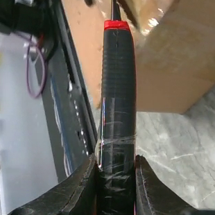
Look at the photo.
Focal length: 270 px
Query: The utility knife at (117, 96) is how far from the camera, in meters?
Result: About 0.12 meters
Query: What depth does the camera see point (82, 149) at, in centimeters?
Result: About 45 centimeters
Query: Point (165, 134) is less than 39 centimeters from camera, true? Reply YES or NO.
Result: YES
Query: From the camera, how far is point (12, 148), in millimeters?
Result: About 775 millimeters
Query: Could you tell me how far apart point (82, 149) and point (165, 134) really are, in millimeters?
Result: About 186 millimeters
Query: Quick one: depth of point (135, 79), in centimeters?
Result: About 13 centimeters
